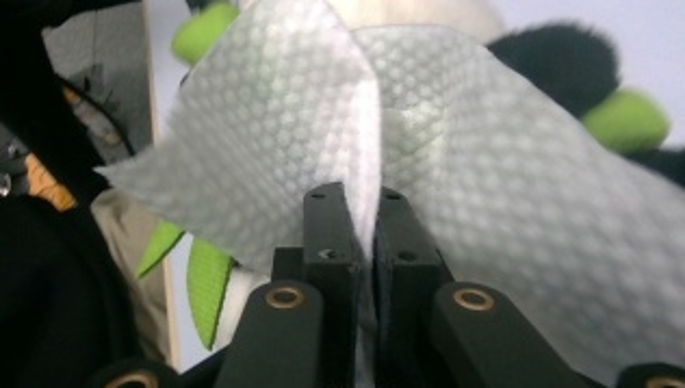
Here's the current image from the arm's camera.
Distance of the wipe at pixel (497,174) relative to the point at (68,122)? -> 51.4 cm
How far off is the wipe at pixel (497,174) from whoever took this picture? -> 9.7 cm
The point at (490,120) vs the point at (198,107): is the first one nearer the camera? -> yes
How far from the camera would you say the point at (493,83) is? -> 10.2 cm
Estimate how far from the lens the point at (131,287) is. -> 34.8 cm
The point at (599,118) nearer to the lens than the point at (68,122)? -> yes
